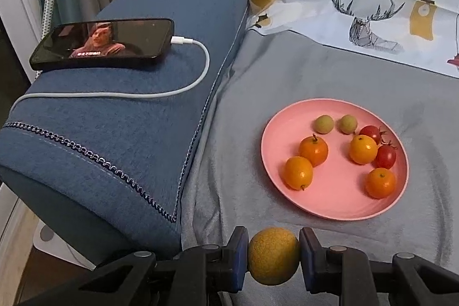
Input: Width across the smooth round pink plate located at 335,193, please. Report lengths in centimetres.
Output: ~19.8 centimetres
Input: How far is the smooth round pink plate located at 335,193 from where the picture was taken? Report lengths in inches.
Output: ~14.9 inches
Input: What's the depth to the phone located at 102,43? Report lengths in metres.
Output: ~0.268 metres
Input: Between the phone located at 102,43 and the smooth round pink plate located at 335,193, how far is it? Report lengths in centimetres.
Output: ~32.1 centimetres
